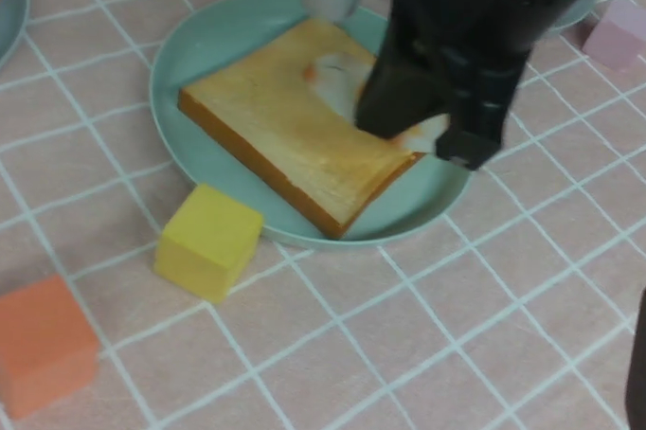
I need the width of the yellow block located at <212, 230>.
Answer: 4.1 centimetres
Tell me the distance from the camera to the orange block located at <40, 344>.
Answer: 33.9 centimetres
